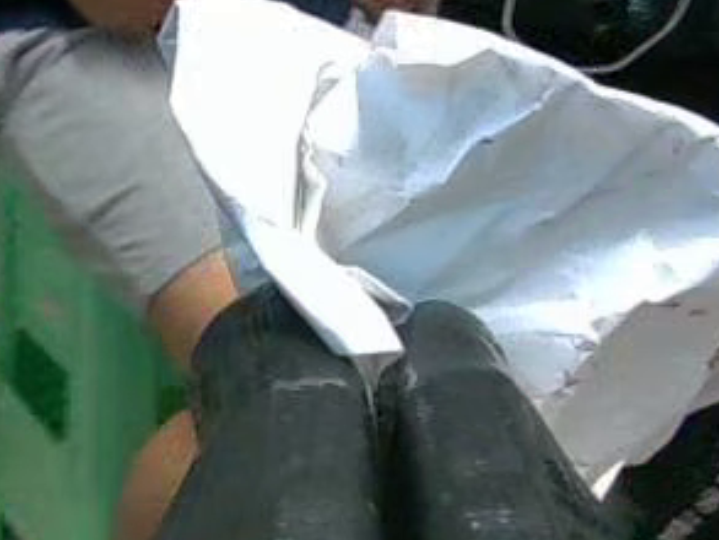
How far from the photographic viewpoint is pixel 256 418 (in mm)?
69

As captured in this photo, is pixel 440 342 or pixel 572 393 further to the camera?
pixel 572 393

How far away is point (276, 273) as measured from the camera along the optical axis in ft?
0.300

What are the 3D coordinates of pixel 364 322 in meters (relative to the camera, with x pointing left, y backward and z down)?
(0.000, -0.086, 0.005)

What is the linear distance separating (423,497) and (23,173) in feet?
2.540

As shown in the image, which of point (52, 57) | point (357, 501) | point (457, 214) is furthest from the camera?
point (52, 57)

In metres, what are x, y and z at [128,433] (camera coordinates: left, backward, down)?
(0.216, -0.920, 0.153)

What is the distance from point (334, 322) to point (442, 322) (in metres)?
0.015

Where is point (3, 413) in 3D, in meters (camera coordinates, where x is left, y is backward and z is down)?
(0.385, -1.053, 0.156)

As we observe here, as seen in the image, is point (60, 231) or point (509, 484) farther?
point (60, 231)

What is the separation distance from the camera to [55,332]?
948 millimetres

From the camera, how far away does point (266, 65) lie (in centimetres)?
11.6

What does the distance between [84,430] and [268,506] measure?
91.0 centimetres

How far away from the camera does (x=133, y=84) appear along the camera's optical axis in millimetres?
743

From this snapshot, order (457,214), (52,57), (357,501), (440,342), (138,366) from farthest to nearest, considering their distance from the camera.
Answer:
(138,366)
(52,57)
(457,214)
(440,342)
(357,501)

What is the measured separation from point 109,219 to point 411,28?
64.2 cm

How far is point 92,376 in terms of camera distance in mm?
907

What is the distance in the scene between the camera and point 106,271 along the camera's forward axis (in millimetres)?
740

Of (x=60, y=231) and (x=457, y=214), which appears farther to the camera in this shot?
(x=60, y=231)

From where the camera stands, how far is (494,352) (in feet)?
0.294

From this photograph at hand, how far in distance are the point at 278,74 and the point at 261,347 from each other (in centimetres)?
4.5

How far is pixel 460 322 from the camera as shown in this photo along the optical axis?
0.096 metres
